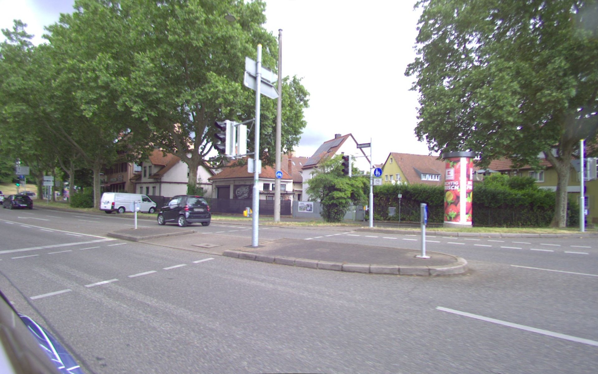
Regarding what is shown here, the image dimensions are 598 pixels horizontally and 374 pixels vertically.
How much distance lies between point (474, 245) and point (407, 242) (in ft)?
6.21

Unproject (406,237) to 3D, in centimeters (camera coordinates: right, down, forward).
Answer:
(418, 185, 1160)

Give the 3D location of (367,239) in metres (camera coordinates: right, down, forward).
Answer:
(2.51, 1.79, 10.70)

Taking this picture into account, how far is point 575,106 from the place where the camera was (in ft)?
53.5

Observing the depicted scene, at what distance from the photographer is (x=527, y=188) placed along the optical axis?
30.6 m

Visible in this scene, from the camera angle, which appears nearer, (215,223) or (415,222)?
(215,223)

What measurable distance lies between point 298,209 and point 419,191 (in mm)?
11484

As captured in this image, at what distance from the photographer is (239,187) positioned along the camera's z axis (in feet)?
116

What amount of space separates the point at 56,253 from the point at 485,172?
21.3 metres

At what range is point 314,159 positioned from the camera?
23.1m

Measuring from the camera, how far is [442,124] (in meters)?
20.5

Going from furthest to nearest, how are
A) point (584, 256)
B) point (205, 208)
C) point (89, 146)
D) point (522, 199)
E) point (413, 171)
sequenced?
1. point (413, 171)
2. point (89, 146)
3. point (522, 199)
4. point (205, 208)
5. point (584, 256)

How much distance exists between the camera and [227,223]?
1857 cm

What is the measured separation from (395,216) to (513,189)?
14268mm

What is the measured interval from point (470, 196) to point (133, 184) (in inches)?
1601

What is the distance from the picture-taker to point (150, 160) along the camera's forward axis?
38.7m

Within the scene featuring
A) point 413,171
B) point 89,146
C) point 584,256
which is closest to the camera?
point 584,256

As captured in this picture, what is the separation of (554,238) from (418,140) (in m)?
16.8

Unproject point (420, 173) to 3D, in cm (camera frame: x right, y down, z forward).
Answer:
(2186, -214, 5404)

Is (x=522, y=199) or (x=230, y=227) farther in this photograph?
(x=522, y=199)

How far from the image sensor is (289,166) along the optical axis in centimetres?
5858

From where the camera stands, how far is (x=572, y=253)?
26.2ft
